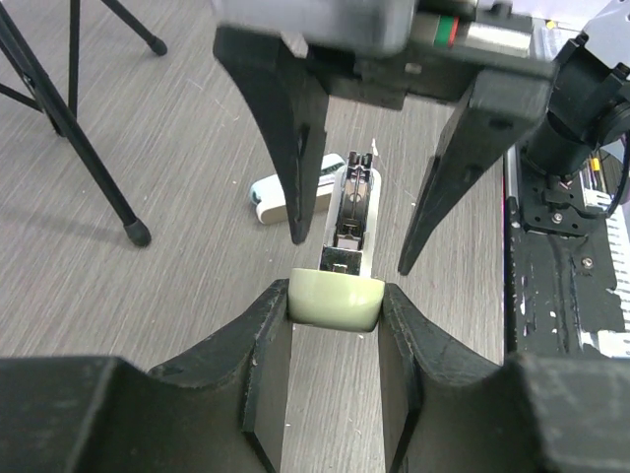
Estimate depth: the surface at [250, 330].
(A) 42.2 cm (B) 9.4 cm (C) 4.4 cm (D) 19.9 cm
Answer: (B)
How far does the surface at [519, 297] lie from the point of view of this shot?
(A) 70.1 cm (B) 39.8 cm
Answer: (B)
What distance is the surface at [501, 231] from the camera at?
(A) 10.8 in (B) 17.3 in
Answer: (B)
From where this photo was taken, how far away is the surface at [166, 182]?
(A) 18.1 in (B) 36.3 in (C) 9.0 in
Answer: (A)
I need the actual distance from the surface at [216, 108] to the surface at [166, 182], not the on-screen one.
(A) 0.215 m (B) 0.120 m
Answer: (B)
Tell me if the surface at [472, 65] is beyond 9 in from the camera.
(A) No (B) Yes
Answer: (A)
